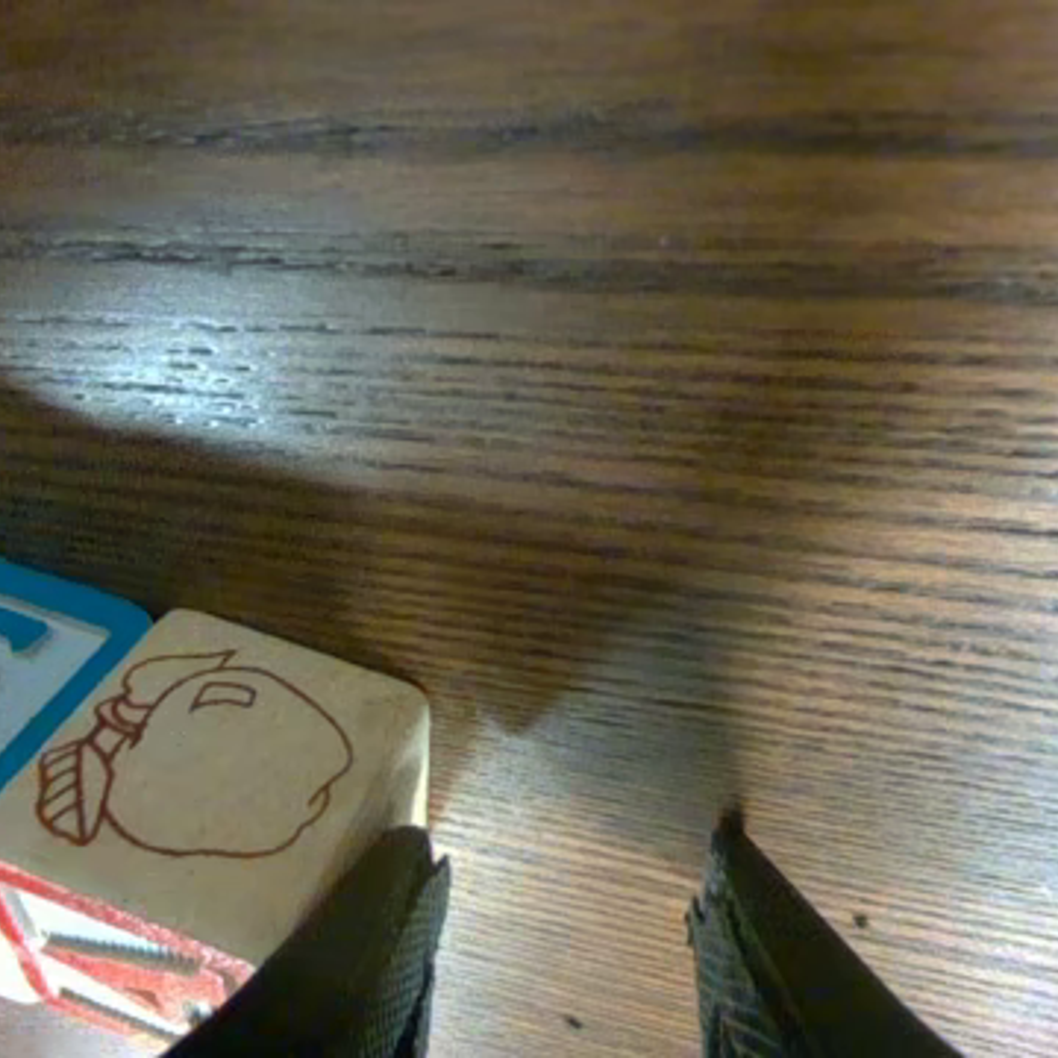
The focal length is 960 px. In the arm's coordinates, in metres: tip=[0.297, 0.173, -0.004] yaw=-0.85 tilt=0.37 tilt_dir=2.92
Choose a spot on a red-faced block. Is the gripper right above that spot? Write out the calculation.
Red-faced block: pixel (218, 771)
Going straight down, the gripper lands at: (581, 816)
Offset right in the image ≈ -0.030 m
Offset up in the image ≈ 0.014 m
Image right, in the arm's axes = (cos(yaw), sin(yaw)) = (cos(-0.85), sin(-0.85)) = (0.660, -0.751)
Image up, in the arm's axes = (-sin(yaw), cos(yaw)) = (0.751, 0.660)
Move = offset right · image right + offset up · image up = -0.030 · (0.660, -0.751) + 0.014 · (0.751, 0.660) = (-0.009, 0.032) m
New position = tip + move = (0.297, 0.173) + (-0.009, 0.032) = (0.288, 0.205) m
Length of the move = √((-0.009)² + 0.032²) = 0.033 m
Lined up (within 0.02 m)? 0.033 ≥ 0.02, so no
